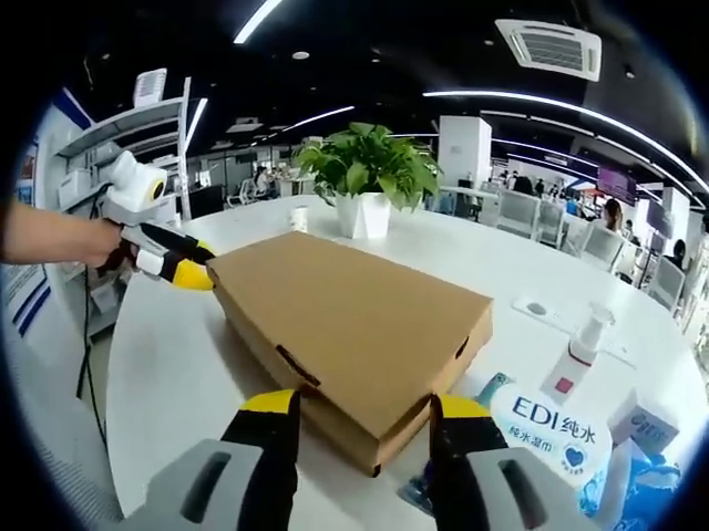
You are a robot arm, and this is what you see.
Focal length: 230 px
Between the spot at pixel [322, 472] and the spot at pixel [273, 218], the one lying at greater depth is the spot at pixel [273, 218].
Measured point to point, the spot at pixel [322, 472] and the spot at pixel [230, 181] are 693 cm apart.
In this image, the depth of the spot at pixel [230, 181] is roughly 520 cm.
Relative to the camera, the spot at pixel [278, 362] sits at a depth of 13 cm.
From the viewpoint of this photo, the spot at pixel [196, 404] is 17 cm away.
